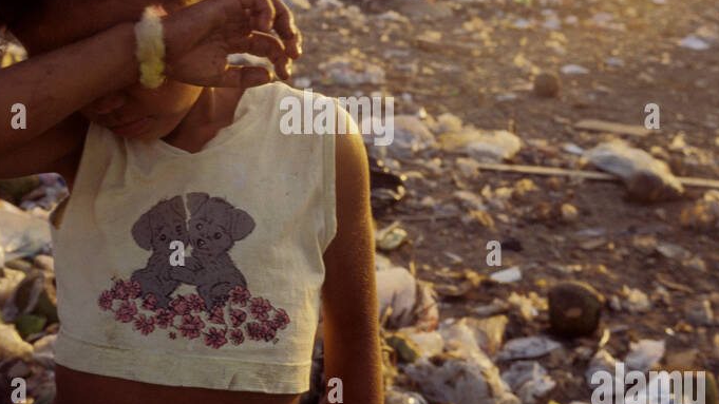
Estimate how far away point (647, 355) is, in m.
3.12
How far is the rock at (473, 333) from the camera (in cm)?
315.8
